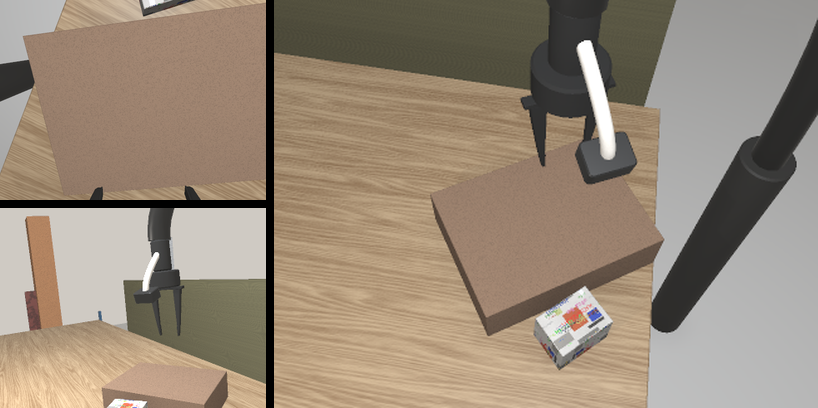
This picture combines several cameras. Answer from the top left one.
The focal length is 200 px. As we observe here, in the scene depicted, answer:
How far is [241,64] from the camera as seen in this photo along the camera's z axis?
19.8cm

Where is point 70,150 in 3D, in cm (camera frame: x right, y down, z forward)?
(-7.2, 5.9, 23.1)

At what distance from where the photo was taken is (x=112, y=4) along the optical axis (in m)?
0.250

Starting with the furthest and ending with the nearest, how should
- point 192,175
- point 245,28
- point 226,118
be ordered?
point 192,175 → point 226,118 → point 245,28

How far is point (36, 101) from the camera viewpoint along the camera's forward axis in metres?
0.289

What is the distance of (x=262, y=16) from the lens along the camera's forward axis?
18.5cm

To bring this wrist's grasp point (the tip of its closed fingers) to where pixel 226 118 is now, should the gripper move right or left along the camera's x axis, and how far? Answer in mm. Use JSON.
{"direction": "right", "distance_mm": 94}

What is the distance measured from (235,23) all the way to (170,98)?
0.093 metres

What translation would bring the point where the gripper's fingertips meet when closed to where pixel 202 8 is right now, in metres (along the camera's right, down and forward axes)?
(0.081, -0.164, 0.136)

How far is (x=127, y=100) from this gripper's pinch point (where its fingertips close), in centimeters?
11.2

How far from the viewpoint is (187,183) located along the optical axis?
23.7 centimetres

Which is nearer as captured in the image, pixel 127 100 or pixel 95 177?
pixel 127 100

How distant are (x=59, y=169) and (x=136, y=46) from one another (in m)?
0.169

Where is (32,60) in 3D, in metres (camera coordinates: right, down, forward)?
(-0.103, -0.041, 0.203)

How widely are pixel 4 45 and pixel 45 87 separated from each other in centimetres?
91.4

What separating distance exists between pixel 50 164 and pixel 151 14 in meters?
0.269

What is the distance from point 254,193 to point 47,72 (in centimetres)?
35.3

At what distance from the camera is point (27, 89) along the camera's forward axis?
0.594 metres

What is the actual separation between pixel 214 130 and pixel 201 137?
0.65 inches

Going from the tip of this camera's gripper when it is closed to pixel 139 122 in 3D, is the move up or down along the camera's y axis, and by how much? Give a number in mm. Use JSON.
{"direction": "up", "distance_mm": 26}

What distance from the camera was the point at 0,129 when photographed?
1.051m

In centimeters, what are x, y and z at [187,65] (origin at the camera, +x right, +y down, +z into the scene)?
(5.5, -3.4, 20.0)

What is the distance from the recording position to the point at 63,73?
0.676 feet

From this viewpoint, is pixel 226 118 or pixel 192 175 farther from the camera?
pixel 192 175

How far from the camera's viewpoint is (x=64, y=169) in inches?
9.36

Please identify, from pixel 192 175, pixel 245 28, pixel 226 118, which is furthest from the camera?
pixel 192 175
